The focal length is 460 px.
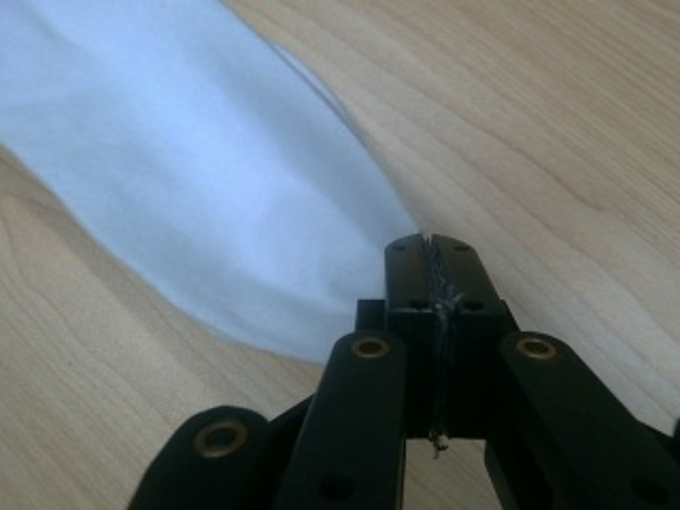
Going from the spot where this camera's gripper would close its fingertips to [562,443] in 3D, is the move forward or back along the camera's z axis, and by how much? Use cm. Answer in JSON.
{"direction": "back", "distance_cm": 5.9}

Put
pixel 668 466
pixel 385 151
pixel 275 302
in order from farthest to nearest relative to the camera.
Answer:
1. pixel 385 151
2. pixel 275 302
3. pixel 668 466

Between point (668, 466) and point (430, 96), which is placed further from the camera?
point (430, 96)

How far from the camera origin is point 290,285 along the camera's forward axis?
0.130m

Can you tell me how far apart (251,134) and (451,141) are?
65 mm

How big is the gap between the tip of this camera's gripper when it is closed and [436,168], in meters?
0.055

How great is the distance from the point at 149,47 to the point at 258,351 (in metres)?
0.109

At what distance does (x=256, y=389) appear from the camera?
138 mm

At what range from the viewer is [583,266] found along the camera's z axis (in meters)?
0.141

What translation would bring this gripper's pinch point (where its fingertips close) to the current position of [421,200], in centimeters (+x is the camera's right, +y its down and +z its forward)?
(0.8, -2.4, 3.8)

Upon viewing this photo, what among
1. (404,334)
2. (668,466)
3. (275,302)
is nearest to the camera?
(668,466)

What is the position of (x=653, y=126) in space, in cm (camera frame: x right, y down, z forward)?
(10.8, -4.5, 15.0)

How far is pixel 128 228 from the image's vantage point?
151 millimetres

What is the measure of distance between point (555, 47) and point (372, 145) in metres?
0.076

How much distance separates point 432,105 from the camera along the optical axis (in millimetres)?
157

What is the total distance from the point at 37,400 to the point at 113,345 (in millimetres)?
26

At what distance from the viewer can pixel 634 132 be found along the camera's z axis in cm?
15.0

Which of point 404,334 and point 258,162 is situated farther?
point 258,162

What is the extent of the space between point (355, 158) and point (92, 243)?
0.287 ft

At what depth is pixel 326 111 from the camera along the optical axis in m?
0.148

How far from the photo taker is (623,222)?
0.469ft

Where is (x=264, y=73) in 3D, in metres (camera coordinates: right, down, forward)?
(-0.025, -0.060, 0.156)

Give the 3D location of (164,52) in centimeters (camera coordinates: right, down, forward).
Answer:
(-5.9, -6.8, 16.0)

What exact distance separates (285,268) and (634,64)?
0.142 meters

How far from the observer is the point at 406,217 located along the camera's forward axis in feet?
0.452

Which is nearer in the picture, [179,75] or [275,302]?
[275,302]

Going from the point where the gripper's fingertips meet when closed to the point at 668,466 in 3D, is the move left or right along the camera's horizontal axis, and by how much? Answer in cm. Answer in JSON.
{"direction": "right", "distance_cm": 1.7}
